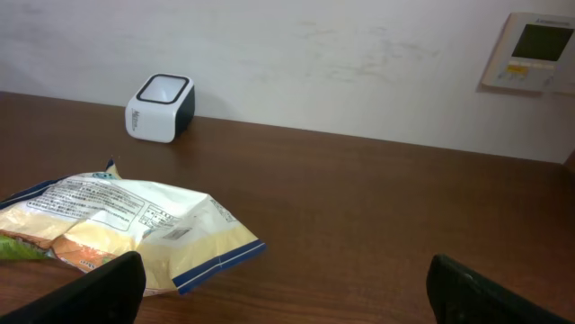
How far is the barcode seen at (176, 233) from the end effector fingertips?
18.8 cm
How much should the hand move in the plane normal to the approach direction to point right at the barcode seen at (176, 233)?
9.6 cm to the left and 9.2 cm down
